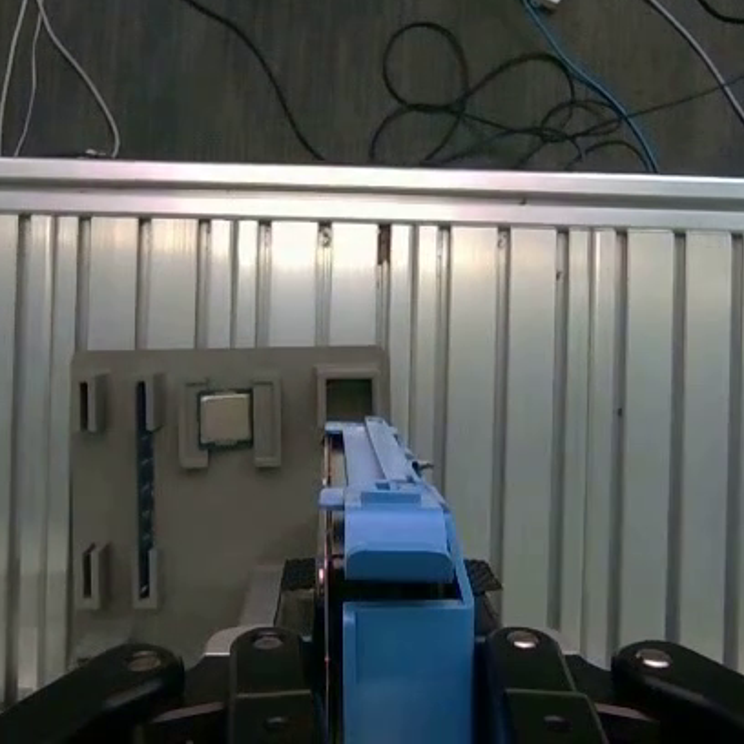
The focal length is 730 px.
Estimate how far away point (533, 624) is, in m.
0.480
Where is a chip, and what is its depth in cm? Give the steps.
Pixel: (227, 418)
Endpoints: (226, 392), (226, 445)
Size in the image = 445 - 392 = 53 px
Physical size ≈ 3.4 cm
Depth = focal length * physical size / size in the image = 730 * 3.4 / 53 = 46.8 cm
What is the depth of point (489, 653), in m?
0.112
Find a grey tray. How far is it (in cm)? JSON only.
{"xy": [232, 527], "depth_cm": 47.1}
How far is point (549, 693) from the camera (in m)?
0.096
